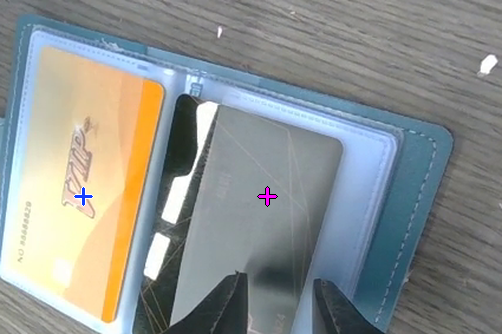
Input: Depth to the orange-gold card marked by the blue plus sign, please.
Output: I'd say 7.0 inches.
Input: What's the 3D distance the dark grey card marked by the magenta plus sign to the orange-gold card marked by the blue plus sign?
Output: My estimate is 2.8 inches.
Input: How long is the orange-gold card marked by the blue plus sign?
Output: 3.4 inches, roughly.
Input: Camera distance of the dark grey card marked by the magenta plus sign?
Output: Somewhere near 5.9 inches.
